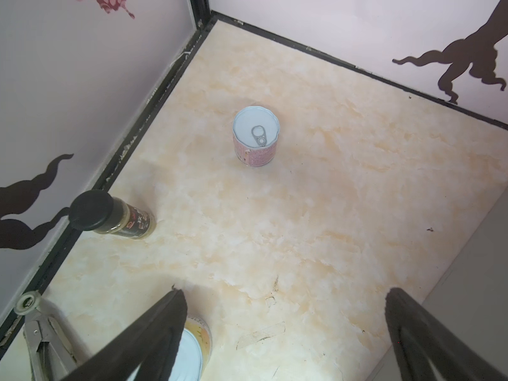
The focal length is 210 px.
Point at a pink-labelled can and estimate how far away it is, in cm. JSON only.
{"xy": [256, 127], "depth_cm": 33.4}
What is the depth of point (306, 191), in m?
0.376
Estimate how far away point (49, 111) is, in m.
0.283
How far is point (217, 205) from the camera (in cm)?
34.6
